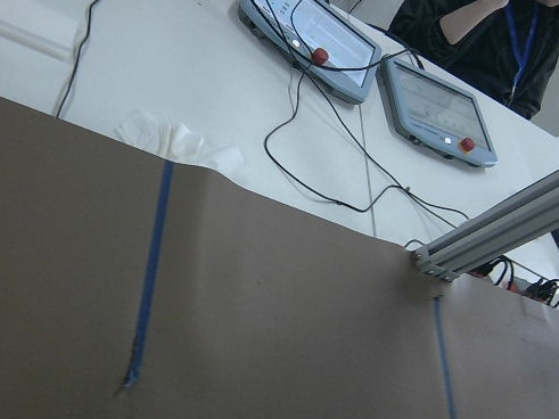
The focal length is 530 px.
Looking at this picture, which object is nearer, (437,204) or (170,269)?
(170,269)

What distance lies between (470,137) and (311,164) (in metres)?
0.494

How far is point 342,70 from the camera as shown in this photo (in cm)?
101.4

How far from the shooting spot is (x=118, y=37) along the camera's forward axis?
0.764 meters

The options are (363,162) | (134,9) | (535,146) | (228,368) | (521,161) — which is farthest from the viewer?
(535,146)

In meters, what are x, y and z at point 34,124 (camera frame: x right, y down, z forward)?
(-0.233, -0.081, 0.493)

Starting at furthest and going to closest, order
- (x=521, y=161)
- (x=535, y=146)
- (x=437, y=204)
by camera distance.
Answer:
(x=535, y=146), (x=521, y=161), (x=437, y=204)

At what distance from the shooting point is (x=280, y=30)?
959 mm

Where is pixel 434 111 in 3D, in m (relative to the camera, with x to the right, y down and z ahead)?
(0.331, -0.211, 1.153)

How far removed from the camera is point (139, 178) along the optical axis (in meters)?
0.534

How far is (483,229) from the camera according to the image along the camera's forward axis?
65.4 cm

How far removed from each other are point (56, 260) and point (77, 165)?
0.335ft

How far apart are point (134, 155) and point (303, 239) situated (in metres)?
0.217

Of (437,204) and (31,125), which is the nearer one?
(31,125)

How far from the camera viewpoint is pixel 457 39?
139.4cm

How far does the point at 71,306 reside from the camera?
431 mm

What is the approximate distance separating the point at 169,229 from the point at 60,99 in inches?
10.18

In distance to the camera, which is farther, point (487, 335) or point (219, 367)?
point (487, 335)

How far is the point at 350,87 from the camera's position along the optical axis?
100.3 cm

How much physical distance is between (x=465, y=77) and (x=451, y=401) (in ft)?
3.673

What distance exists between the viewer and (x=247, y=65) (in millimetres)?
905

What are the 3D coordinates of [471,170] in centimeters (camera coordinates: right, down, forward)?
(42.1, -8.6, 118.3)

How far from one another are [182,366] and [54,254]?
14.8cm
